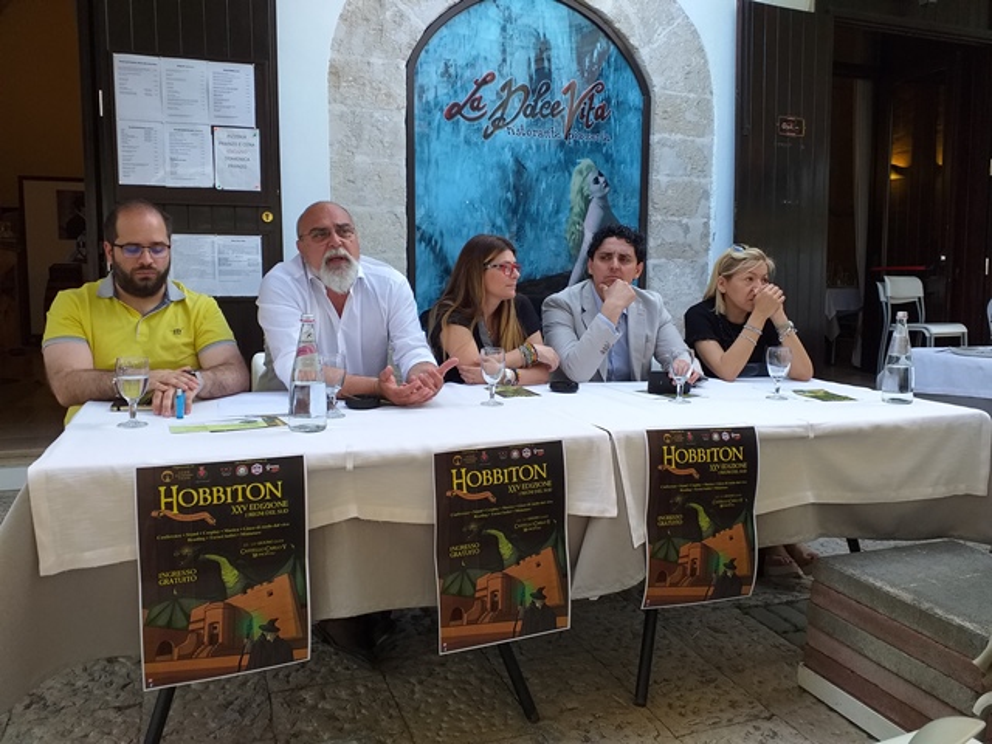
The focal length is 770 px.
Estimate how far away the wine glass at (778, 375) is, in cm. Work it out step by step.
Edges: (779, 345), (779, 399)
Physical size ~ 16.7 cm
Size in pixels = 399 - 345 = 54 px
Depth = focal length * physical size / size in pixels = 770 * 16.7 / 54 = 238.1 cm
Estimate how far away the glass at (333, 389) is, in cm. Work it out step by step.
Edges: (332, 354), (338, 418)
Physical size ~ 16.9 cm
Size in pixels = sqrt((338 - 332)**2 + (418 - 354)**2) = 64 px
Depth = focal length * physical size / size in pixels = 770 * 16.9 / 64 = 203.3 cm
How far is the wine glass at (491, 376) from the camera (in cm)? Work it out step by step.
Edges: (492, 346), (492, 406)
Physical size ~ 17.4 cm
Size in pixels = 406 - 346 = 60 px
Depth = focal length * physical size / size in pixels = 770 * 17.4 / 60 = 223.3 cm
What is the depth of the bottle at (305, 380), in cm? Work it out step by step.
Edges: (308, 314), (307, 432)
Physical size ~ 28.3 cm
Size in pixels = sqrt((308 - 307)**2 + (432 - 314)**2) = 118 px
Depth = focal length * physical size / size in pixels = 770 * 28.3 / 118 = 184.7 cm
